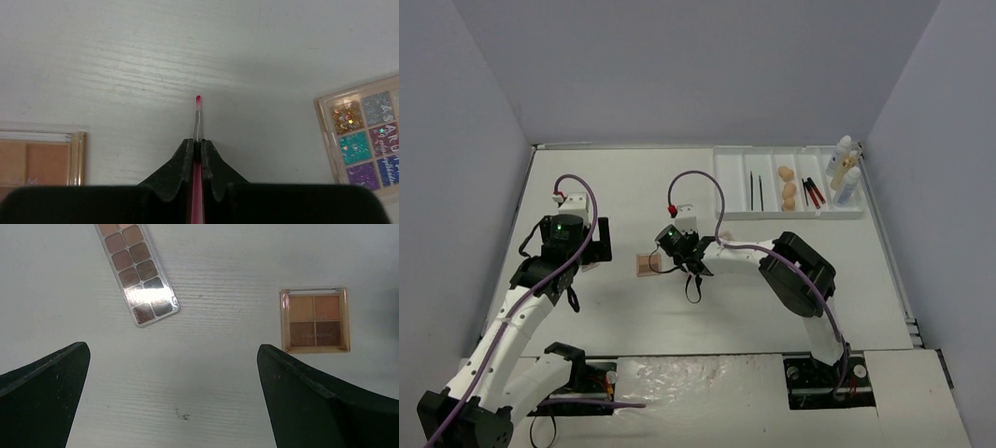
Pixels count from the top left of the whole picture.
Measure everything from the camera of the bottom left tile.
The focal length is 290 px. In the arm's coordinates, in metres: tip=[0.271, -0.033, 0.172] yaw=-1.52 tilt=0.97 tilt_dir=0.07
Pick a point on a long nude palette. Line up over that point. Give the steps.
Long nude palette: pixel (136, 265)
Going straight down, the gripper lands at: (182, 344)
Error right in the picture ≈ -0.051 m
Error up in the picture ≈ 0.085 m
Picture right, in the arm's axes = (cos(yaw), sin(yaw)) = (cos(-1.52), sin(-1.52)) = (0.051, -0.999)
Picture up, in the arm's axes = (-sin(yaw), cos(yaw)) = (0.999, 0.051)
Move = error right * picture right + error up * picture up = -0.051 * (0.051, -0.999) + 0.085 * (0.999, 0.051) = (0.082, 0.055) m
Goal = tip + move = (0.271, -0.033) + (0.082, 0.055) = (0.353, 0.022) m
Length of the move = sqrt(0.082^2 + 0.055^2) = 0.099 m
Lined up already (within 0.02 m)? 0.099 >= 0.02, so no
